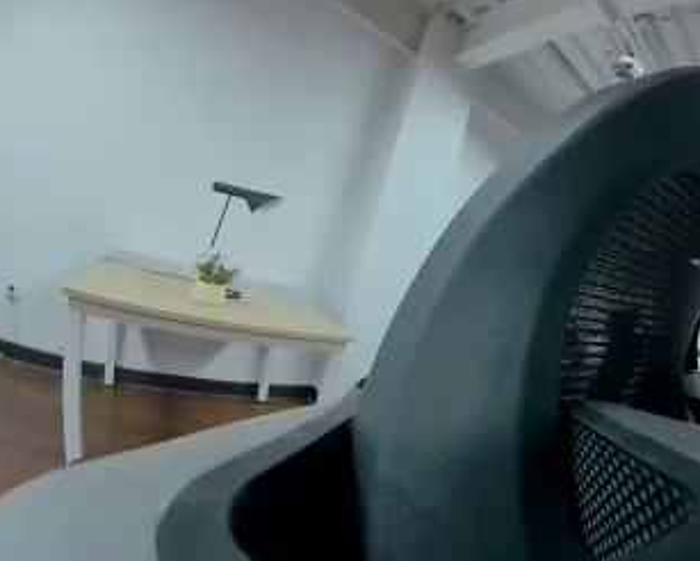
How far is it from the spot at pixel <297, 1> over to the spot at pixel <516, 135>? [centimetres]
approximately 211.2 cm

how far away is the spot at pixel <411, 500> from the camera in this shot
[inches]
approximately 2.7 in

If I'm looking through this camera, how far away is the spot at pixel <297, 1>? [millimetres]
approximately 1777 mm

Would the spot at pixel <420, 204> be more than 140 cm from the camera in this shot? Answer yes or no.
yes

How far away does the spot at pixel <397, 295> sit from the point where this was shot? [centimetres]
approximately 225.3 cm

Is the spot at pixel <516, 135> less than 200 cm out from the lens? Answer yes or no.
no

